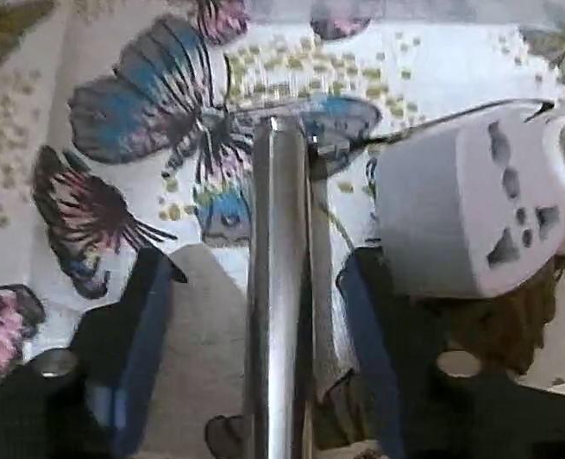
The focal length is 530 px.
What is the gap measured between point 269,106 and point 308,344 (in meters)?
0.08

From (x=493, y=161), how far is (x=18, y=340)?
11.5 cm

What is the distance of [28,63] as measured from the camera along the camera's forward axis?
158mm

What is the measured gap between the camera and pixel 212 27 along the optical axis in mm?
183

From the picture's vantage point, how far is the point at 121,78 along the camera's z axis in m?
0.16

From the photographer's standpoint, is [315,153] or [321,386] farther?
[315,153]

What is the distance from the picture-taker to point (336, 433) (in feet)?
0.38

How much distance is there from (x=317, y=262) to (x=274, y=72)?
0.232ft

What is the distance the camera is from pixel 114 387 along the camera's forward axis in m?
0.07

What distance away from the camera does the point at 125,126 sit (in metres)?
0.15

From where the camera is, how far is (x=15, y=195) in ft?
0.42

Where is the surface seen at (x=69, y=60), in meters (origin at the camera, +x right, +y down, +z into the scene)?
(-0.072, -0.055, 0.162)

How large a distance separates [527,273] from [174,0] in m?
0.16

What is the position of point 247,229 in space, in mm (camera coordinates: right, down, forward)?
(-9, 0, 143)

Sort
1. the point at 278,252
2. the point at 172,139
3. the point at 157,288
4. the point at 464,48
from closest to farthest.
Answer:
the point at 157,288
the point at 278,252
the point at 172,139
the point at 464,48

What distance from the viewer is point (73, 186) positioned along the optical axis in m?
0.14

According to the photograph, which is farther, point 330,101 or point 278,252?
point 330,101

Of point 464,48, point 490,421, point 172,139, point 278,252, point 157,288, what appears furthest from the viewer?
point 464,48

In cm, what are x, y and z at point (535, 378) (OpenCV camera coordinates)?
(6.7, 4.2, 12.7)

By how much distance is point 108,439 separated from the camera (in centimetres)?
6.8

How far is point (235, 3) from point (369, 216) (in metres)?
0.10

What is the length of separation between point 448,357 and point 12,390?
0.07 meters

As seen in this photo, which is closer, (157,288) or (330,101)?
(157,288)
